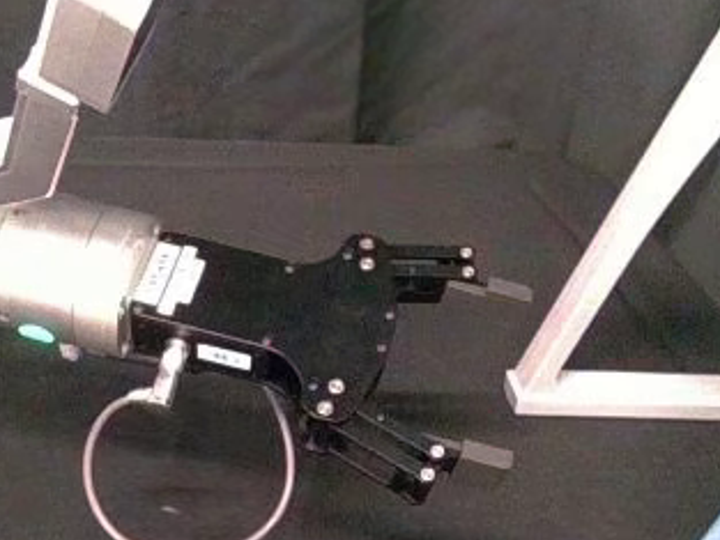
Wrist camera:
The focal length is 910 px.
Depth estimate for the point at [445, 242], please.
Answer: 65.6 cm
What is the Euclidean distance between the point at [638, 65] and the point at [486, 187]?
Answer: 16.7 cm
Is the point at [638, 65] less than 40 cm away from where the picture was taken?
Answer: No
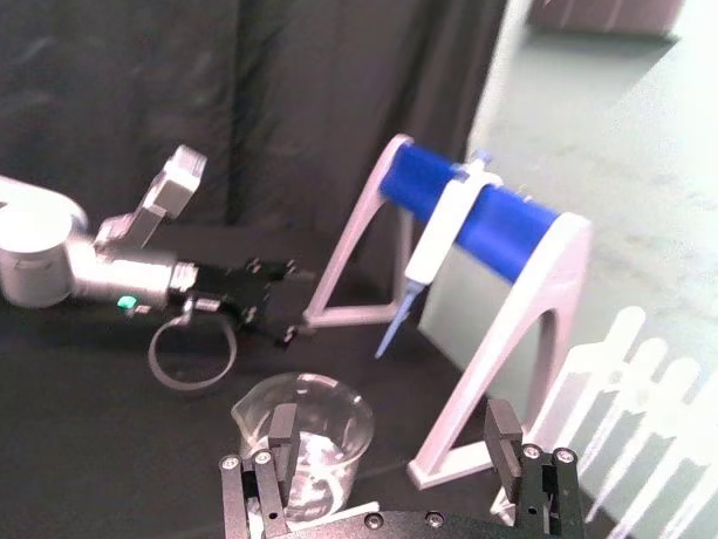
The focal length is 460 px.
Depth estimate for the point at [572, 274], please.
Answer: 38.6 cm
What is the Euclidean distance between the point at [187, 437] and the point at [633, 143]?
Answer: 73.8 cm
Is the point at [67, 414] less than 70 cm away from where the picture was taken?
Answer: Yes
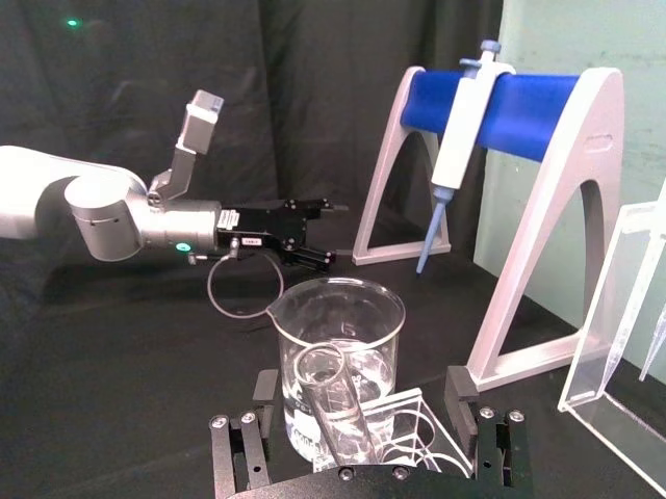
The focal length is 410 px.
Depth estimate for the point at [560, 391], please.
Answer: 37.9 cm
What is the Euclidean distance between the point at [367, 219] and the point at [437, 101]?
Answer: 19.2 cm
Is the point at [295, 427] less than 20 cm away from where the picture was taken?
Answer: No
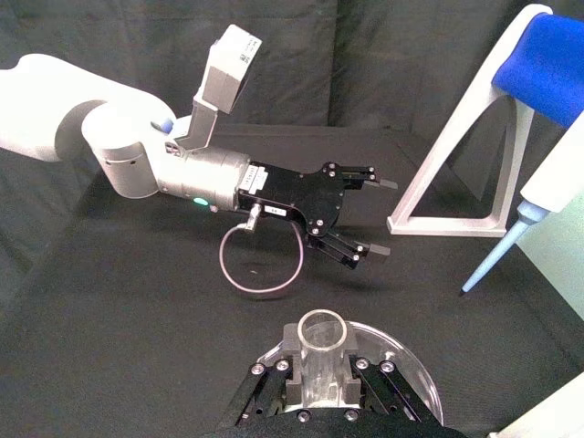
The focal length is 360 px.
Depth estimate for the point at [161, 163], please.
Answer: 32.9 cm
What is the Euclidean distance between the point at [522, 323] and the point at [161, 163]?
Answer: 40.7 cm
Is the point at [544, 389] less than 20 cm away from where the picture was taken?
Answer: No
